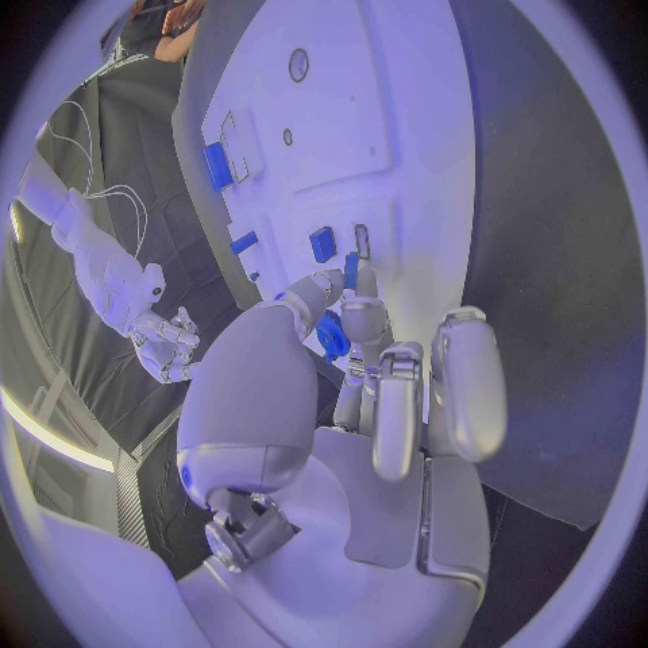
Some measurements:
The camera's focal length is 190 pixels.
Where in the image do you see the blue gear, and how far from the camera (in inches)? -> <334, 334>, 8.3 in
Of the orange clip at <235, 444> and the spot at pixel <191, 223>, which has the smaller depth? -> I can't tell, because I don't see any orange clip.
